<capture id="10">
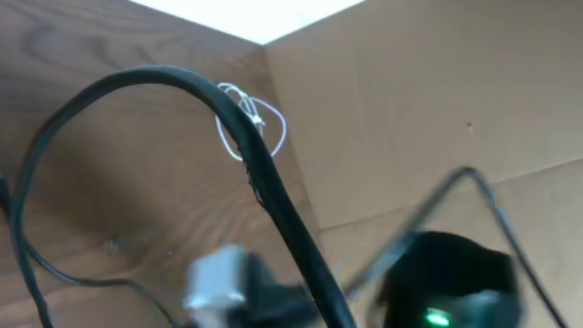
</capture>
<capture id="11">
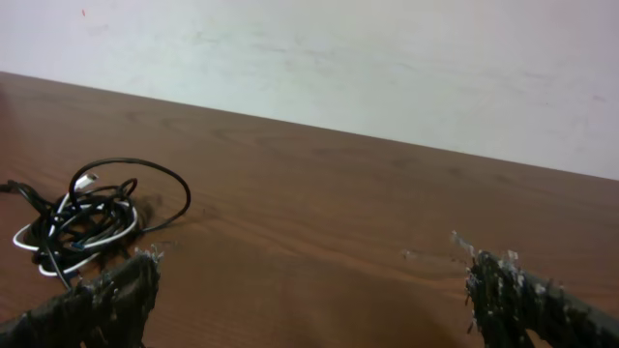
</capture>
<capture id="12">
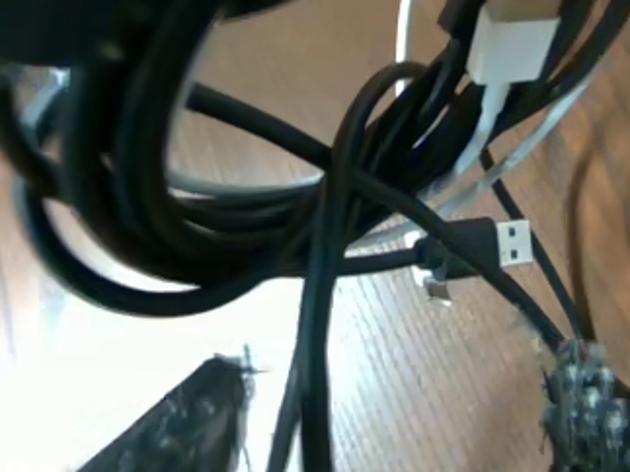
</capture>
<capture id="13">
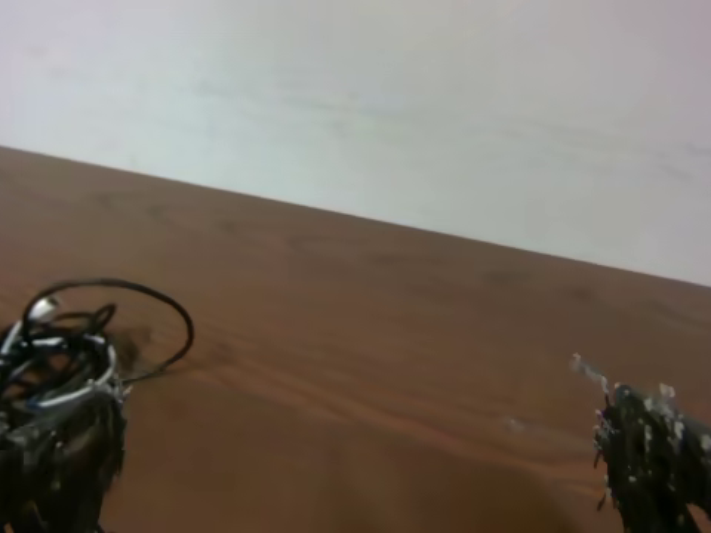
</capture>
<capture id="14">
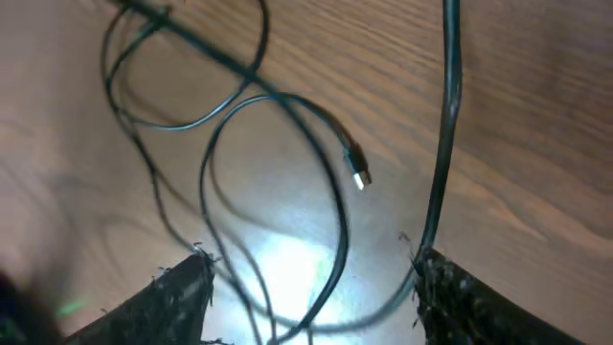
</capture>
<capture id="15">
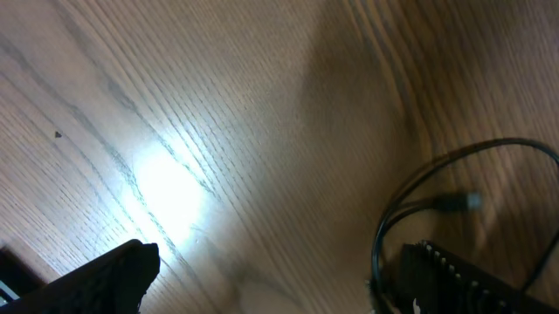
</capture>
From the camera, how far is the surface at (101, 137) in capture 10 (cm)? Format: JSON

{"value_cm": 56.0}

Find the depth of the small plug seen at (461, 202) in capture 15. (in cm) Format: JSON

{"value_cm": 27.8}

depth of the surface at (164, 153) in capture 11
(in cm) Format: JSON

{"value_cm": 50.3}

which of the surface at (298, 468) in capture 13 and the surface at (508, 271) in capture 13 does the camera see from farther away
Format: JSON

{"value": "surface at (508, 271) in capture 13"}

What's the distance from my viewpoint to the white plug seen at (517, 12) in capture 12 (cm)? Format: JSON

{"value_cm": 9.4}

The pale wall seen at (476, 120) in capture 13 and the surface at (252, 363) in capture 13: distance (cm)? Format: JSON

{"value_cm": 37.7}

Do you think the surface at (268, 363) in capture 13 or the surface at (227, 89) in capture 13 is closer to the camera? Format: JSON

{"value": "surface at (268, 363) in capture 13"}

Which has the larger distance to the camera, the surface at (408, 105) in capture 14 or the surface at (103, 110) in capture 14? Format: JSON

{"value": "surface at (103, 110) in capture 14"}

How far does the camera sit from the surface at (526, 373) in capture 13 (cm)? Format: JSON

{"value_cm": 40.5}

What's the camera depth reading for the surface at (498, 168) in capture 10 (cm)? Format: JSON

{"value_cm": 83.2}

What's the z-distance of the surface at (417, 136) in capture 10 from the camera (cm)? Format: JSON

{"value_cm": 89.0}

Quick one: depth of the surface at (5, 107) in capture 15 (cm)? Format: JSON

{"value_cm": 24.1}

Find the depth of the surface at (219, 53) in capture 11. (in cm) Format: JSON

{"value_cm": 62.1}

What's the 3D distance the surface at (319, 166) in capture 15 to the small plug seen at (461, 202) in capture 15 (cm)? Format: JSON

{"value_cm": 14.8}

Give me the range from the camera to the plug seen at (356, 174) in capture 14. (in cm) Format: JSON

{"value_cm": 26.1}

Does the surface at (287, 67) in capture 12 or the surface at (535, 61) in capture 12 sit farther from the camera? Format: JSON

{"value": "surface at (287, 67) in capture 12"}

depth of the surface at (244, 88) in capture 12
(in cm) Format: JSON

{"value_cm": 29.6}

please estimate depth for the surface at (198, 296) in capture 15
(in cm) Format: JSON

{"value_cm": 29.6}

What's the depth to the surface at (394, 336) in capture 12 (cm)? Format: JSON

{"value_cm": 26.2}

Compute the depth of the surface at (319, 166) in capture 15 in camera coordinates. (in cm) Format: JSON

{"value_cm": 26.3}

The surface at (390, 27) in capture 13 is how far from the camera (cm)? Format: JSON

{"value_cm": 54.1}

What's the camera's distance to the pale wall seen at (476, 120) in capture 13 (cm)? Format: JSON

{"value_cm": 56.2}

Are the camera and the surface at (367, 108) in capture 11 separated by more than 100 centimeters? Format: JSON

{"value": false}

